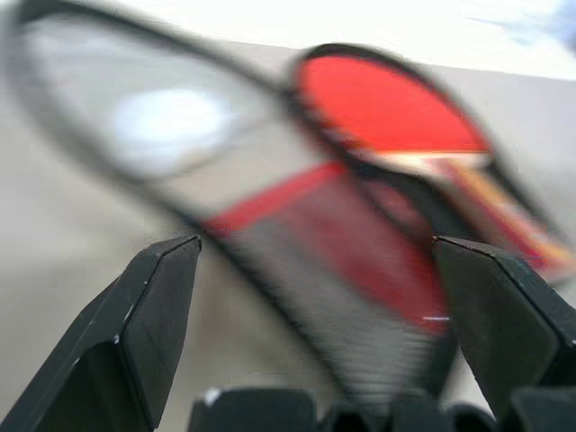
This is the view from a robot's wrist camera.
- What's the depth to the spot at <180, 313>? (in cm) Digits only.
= 8.6
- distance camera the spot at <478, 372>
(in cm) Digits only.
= 7.9
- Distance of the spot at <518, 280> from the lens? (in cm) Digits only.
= 7.1
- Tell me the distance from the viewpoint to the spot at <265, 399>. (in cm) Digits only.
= 5.7
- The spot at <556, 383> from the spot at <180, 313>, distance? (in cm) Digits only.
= 7.7
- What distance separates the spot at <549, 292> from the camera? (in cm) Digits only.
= 6.7
